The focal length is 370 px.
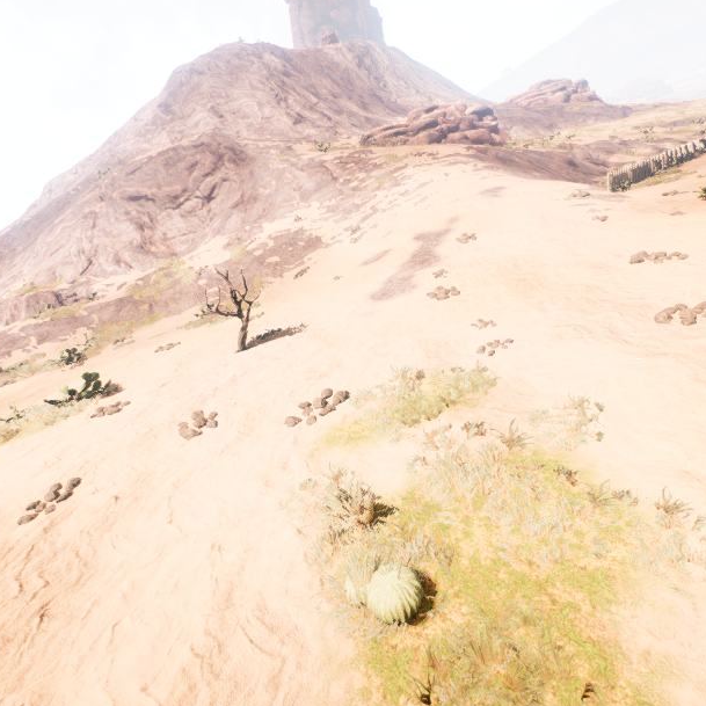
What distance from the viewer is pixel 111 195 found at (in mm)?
25468

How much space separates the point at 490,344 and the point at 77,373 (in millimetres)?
12595

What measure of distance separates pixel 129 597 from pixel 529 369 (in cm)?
444

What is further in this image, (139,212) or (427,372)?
(139,212)

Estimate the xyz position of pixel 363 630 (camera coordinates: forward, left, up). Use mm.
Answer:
(2070, -60, -1566)

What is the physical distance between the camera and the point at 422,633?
2030 millimetres

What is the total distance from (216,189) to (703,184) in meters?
25.2

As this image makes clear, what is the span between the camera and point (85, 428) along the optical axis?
22.2 feet

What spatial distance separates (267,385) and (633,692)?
5.47 m

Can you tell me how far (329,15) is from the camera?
73.6m

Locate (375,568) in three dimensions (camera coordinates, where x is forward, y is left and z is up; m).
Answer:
(2.26, -0.14, -1.33)

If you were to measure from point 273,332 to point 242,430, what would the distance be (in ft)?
16.7

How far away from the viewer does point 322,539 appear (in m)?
2.68

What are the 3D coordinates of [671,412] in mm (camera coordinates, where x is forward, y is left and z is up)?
(3077, -2686, -500)

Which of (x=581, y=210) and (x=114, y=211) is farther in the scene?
(x=114, y=211)

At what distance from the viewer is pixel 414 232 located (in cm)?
1393

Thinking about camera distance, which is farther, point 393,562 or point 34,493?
point 34,493

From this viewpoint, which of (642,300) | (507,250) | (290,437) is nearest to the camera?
(290,437)

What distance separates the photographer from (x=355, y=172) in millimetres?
21754

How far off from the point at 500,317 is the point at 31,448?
848 cm

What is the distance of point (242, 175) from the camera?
2472 cm

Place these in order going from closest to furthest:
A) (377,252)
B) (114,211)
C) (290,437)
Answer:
(290,437) → (377,252) → (114,211)

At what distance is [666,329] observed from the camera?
4.41 metres
